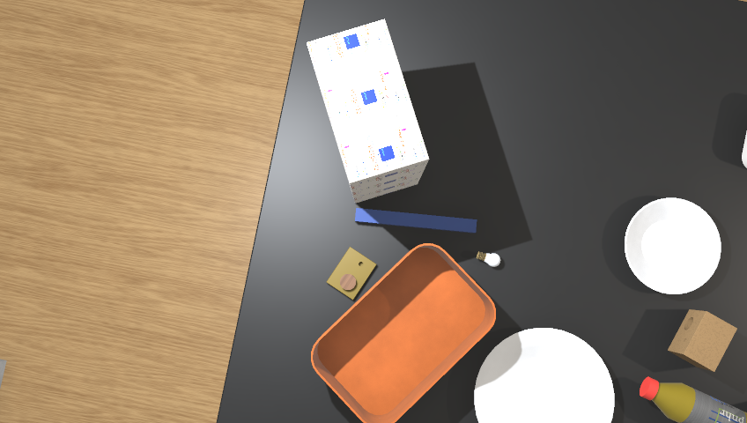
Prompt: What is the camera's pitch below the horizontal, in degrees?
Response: 85

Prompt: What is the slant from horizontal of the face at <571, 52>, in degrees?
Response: 0

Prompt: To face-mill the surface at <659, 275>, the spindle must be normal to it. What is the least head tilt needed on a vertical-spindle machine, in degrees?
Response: 29

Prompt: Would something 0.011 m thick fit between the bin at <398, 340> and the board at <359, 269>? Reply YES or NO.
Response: NO

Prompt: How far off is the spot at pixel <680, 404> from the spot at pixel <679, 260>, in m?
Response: 0.208

